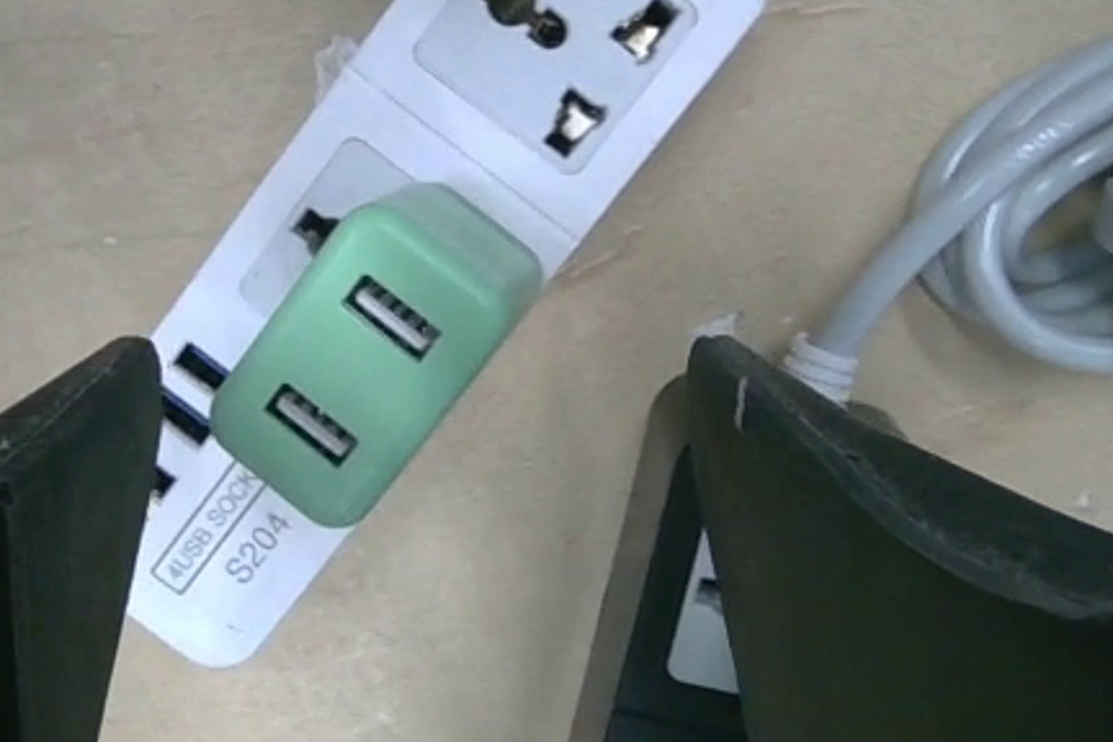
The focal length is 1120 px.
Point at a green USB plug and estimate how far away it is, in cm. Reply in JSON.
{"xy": [374, 354], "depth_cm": 14.2}
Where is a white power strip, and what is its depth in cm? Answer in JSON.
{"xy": [534, 32], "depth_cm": 18.0}
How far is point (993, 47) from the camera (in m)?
0.205
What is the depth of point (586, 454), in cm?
22.2
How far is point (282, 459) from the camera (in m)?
0.146
